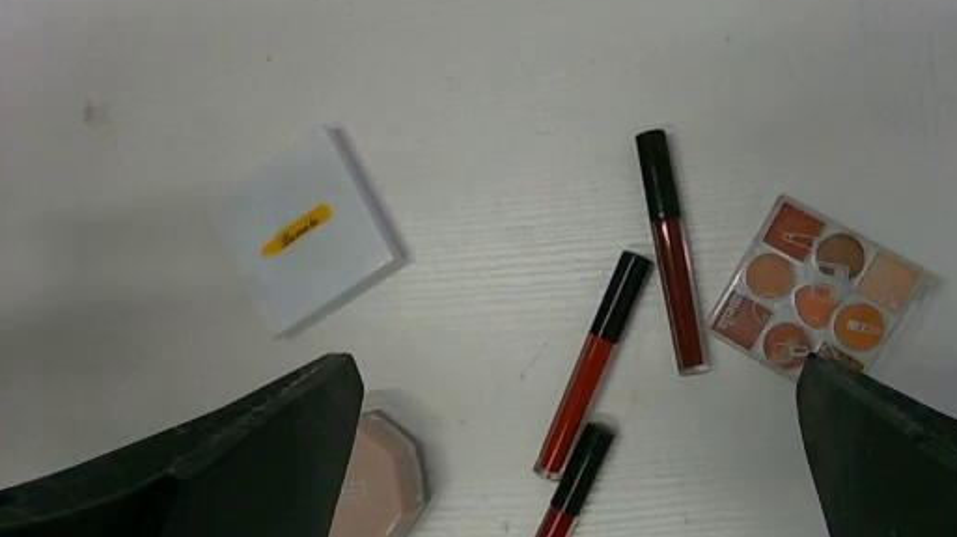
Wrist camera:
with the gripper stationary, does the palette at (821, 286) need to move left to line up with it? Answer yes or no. Yes
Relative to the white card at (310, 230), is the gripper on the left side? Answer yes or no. No
